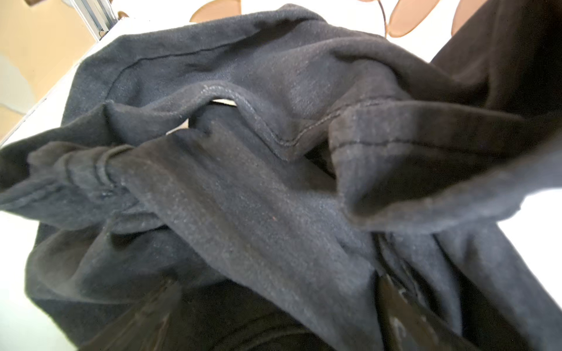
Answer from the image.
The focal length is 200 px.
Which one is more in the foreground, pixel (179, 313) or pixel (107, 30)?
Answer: Pixel (179, 313) is in front.
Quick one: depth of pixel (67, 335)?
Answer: Approximately 0.099 m.
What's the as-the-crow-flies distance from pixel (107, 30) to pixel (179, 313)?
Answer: Straight line: 0.455 m.
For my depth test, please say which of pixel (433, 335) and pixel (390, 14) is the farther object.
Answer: It would be pixel (390, 14).
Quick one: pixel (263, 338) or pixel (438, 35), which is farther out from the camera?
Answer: Pixel (438, 35) is the farther one.
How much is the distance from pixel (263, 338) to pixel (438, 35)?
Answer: Just about 0.518 m.
